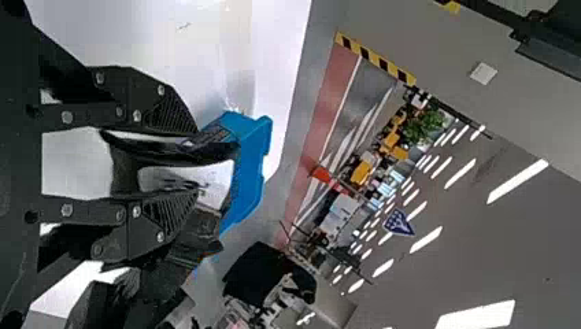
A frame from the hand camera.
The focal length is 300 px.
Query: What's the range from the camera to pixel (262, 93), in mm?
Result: approximately 570 mm
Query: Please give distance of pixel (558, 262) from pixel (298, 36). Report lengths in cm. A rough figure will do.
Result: approximately 345 cm
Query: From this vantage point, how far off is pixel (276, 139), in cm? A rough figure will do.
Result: approximately 75 cm
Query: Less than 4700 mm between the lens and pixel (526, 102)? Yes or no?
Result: yes
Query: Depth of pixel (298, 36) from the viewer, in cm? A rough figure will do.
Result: approximately 54 cm
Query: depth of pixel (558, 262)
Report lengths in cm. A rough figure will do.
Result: approximately 270 cm
